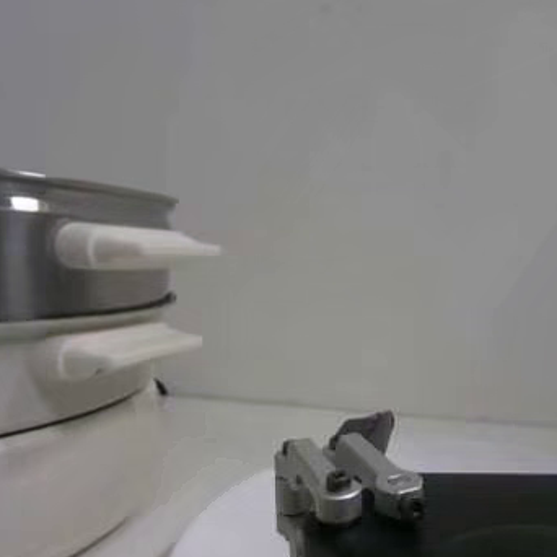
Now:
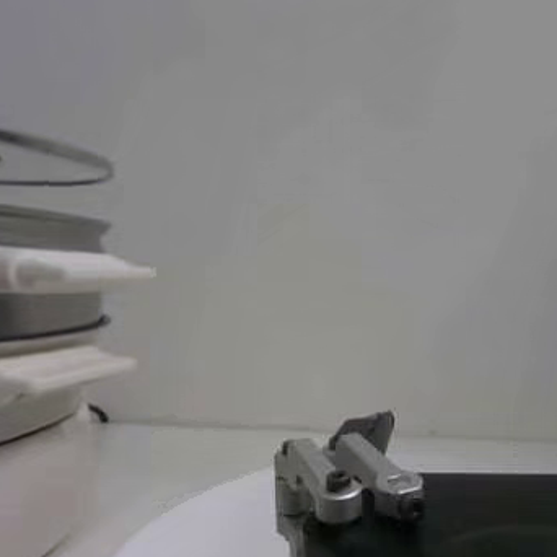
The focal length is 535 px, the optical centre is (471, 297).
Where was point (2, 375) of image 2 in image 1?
[81, 350]
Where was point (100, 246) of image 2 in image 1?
[167, 223]
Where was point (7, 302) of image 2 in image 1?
[82, 278]
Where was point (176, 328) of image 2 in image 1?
[231, 306]
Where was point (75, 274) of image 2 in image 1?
[150, 251]
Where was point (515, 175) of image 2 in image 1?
out of view
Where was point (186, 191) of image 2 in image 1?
[242, 170]
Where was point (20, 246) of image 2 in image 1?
[95, 222]
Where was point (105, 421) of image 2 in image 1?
[164, 394]
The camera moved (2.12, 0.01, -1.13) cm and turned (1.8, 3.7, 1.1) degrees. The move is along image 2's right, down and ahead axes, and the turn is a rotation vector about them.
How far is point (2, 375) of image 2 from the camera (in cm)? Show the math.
Match in image 1: (81, 350)
Lens distortion: too large to triangulate
Depth by eye ≈ 27.0 cm
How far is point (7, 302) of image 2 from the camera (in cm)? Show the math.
Match in image 1: (82, 278)
Lens distortion: too large to triangulate
Depth by eye ≈ 28.6 cm
